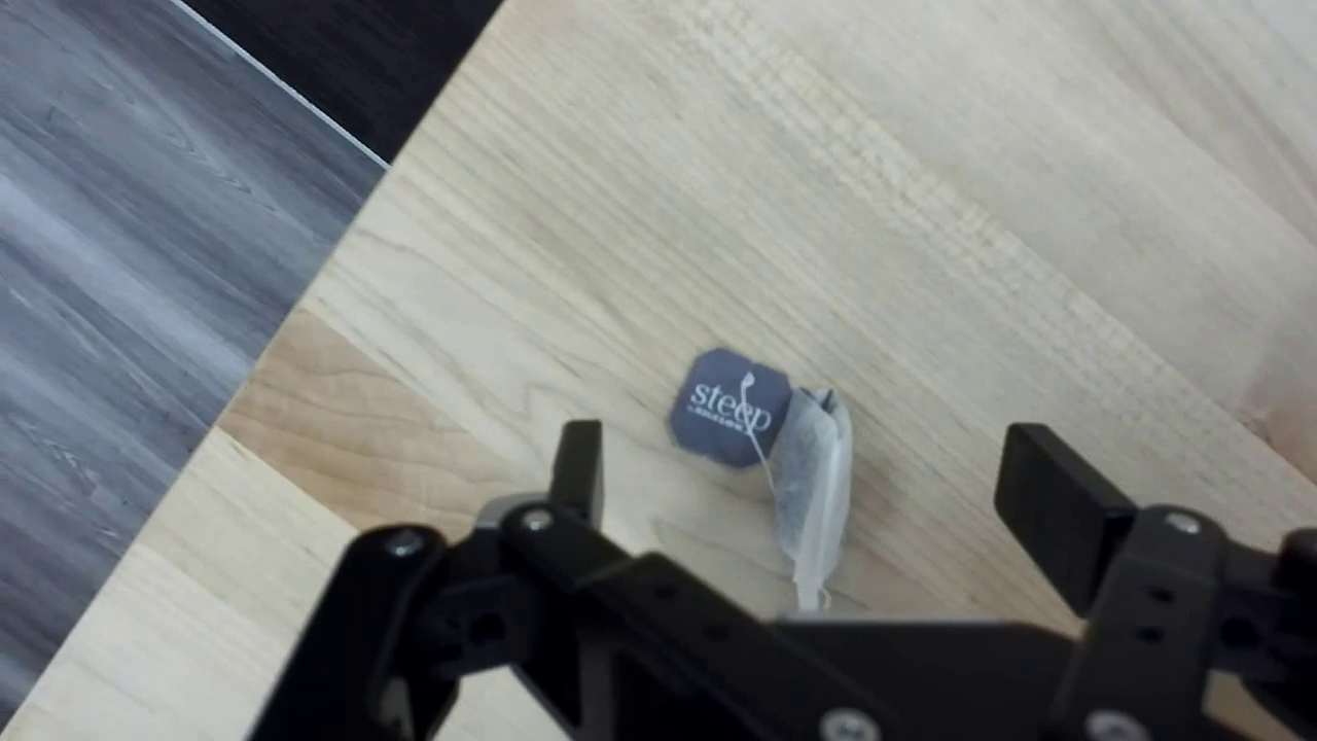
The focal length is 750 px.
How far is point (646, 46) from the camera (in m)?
0.18
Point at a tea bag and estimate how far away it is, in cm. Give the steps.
Pixel: (816, 444)
Endpoints: (775, 497), (849, 502)
Span in the image = √((849 - 775)² + (502 - 497)²) = 74 px
Physical span ≈ 1.9 cm
Depth = focal length × physical span / span in the image = 750 × 1.9 / 74 = 19.3 cm
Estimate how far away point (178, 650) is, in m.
0.22
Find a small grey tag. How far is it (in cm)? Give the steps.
Pixel: (734, 394)
Endpoints: (682, 388), (779, 430)
Span in the image = √((779 - 682)² + (430 - 388)²) = 106 px
Physical span ≈ 2.7 cm
Depth = focal length × physical span / span in the image = 750 × 2.7 / 106 = 19.1 cm
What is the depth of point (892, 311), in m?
0.19
